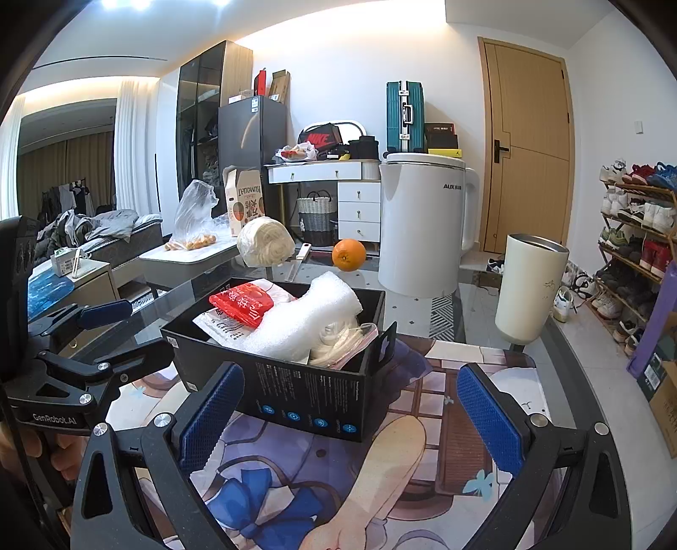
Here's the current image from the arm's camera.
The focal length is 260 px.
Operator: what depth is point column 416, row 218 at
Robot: roughly 362 mm
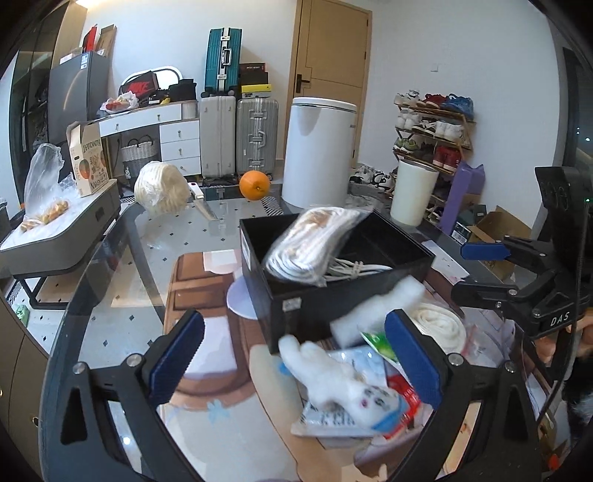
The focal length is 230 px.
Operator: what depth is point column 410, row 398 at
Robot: roughly 128 mm
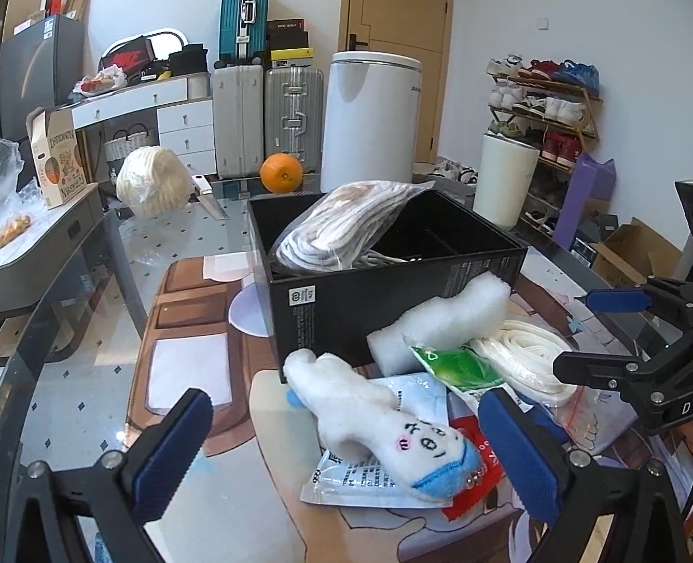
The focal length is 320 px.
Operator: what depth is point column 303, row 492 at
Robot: roughly 126 mm
